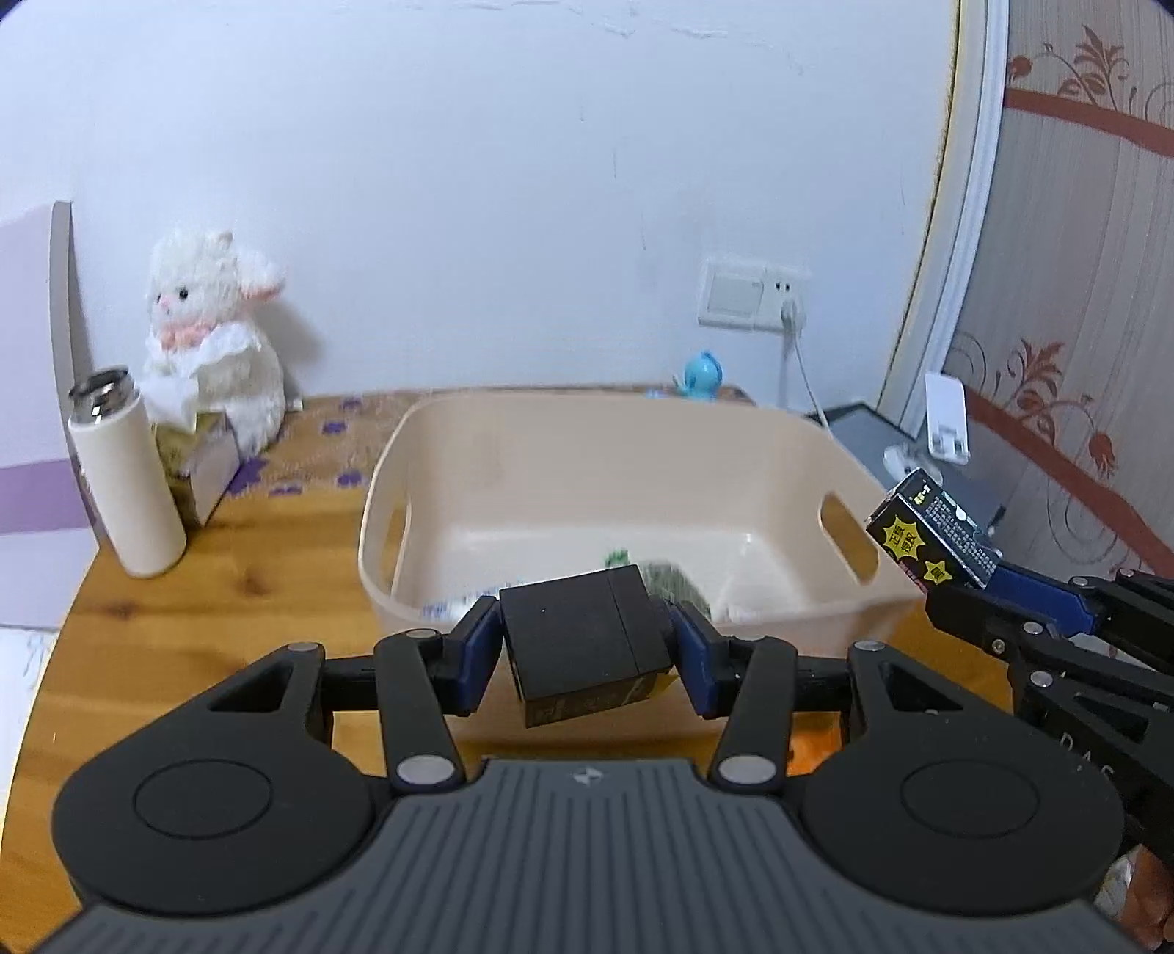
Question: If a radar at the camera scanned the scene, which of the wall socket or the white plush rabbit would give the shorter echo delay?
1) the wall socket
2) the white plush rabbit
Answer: 2) the white plush rabbit

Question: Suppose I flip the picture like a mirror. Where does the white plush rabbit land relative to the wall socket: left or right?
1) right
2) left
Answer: 1) right

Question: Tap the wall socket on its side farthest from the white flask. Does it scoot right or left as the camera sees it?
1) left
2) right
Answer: 1) left

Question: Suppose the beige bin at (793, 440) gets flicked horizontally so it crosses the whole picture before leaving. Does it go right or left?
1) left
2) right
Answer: 1) left

